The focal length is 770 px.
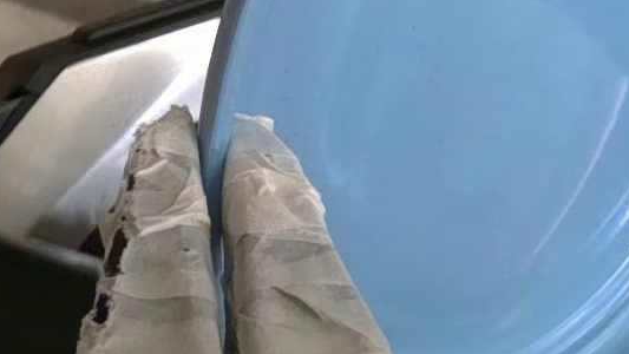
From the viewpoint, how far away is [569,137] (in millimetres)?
220

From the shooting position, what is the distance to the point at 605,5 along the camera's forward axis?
210 millimetres

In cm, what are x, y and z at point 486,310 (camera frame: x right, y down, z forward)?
(4.5, 3.6, 21.9)

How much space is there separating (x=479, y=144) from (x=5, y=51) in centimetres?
54.6

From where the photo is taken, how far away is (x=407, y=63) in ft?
0.61

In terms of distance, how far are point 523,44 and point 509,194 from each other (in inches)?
1.53

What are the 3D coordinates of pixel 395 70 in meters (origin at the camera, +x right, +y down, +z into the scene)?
(0.017, -0.025, 0.184)

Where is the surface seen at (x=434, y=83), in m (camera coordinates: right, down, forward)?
(0.027, -0.022, 0.191)

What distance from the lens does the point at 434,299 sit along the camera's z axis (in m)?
0.21

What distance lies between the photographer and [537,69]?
0.679 ft

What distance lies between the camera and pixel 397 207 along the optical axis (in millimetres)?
195

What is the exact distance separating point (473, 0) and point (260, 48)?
0.195ft

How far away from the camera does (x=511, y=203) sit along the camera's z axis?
0.705 ft

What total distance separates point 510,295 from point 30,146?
32.6cm

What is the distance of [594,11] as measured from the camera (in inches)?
8.23

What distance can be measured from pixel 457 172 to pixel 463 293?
0.111 ft

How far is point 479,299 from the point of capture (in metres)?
0.22

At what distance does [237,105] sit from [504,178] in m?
0.09
